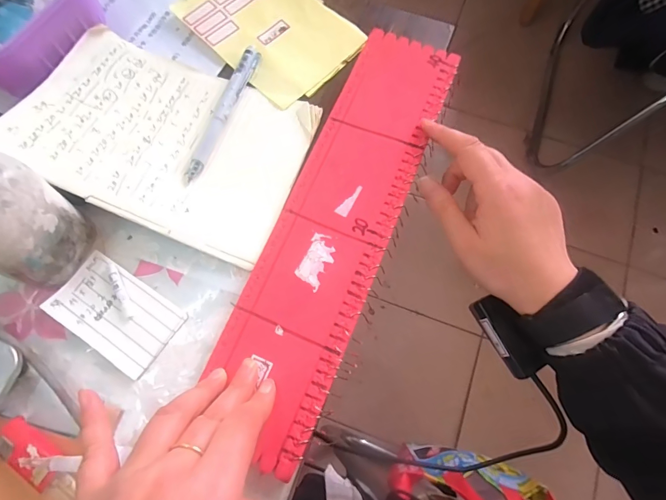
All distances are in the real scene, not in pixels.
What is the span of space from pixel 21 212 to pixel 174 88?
163 mm

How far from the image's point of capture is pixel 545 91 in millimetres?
1144

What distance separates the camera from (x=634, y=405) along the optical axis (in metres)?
0.250

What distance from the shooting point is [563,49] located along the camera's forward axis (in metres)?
1.139

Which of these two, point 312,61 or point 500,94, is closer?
point 312,61

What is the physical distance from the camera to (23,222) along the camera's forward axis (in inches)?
8.90

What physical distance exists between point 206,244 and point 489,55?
48.80 inches

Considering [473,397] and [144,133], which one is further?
[473,397]

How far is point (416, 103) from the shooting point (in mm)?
324

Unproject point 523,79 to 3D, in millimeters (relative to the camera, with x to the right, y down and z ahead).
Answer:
(561, -500, 1173)

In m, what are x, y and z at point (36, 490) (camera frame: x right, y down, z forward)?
(-0.181, 0.147, 0.231)

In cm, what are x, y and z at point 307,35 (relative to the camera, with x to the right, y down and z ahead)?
(-2.3, -19.1, 35.2)

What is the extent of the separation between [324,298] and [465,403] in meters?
0.776

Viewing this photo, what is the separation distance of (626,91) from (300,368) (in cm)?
126.2

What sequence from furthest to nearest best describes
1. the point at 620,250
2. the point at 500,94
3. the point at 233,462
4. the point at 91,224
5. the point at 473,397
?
the point at 500,94
the point at 620,250
the point at 473,397
the point at 91,224
the point at 233,462

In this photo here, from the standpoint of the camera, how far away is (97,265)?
286 millimetres

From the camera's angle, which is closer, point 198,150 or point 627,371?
point 627,371

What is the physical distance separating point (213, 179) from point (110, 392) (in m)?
0.167

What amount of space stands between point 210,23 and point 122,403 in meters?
0.319

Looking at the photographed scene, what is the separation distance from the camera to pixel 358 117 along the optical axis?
318 millimetres

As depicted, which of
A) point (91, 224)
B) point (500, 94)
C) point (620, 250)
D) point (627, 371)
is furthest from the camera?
point (500, 94)

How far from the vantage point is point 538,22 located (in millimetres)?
1174

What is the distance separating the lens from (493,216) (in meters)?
0.273
